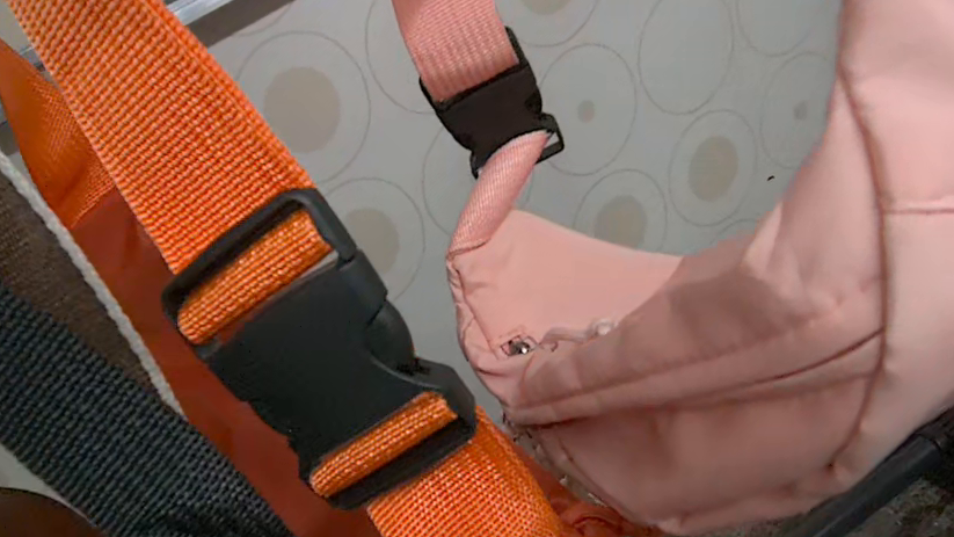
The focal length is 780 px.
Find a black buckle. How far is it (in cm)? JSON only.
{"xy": [314, 358], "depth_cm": 15.3}
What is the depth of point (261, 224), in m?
0.147
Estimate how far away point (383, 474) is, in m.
0.163
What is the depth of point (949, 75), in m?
0.124
